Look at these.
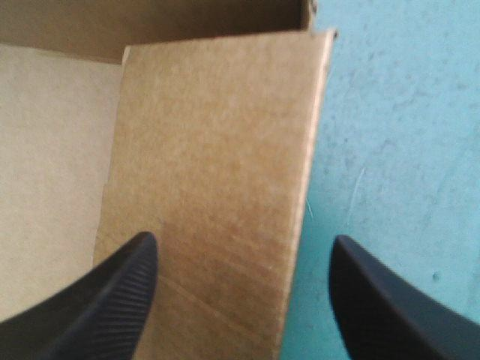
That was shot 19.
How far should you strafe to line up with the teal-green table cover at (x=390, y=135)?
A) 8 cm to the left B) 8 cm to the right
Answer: B) 8 cm to the right
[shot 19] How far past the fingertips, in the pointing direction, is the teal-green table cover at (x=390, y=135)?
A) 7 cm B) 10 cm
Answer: B) 10 cm
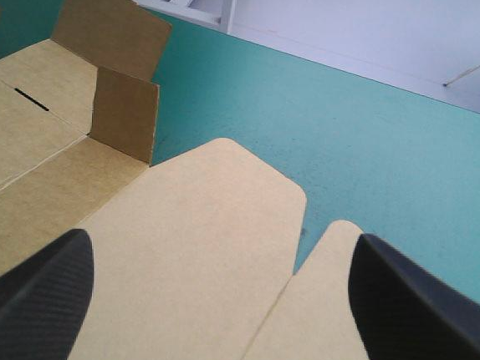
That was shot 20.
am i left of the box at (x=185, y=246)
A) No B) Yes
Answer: A) No
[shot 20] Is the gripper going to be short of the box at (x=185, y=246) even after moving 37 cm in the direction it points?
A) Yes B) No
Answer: B) No
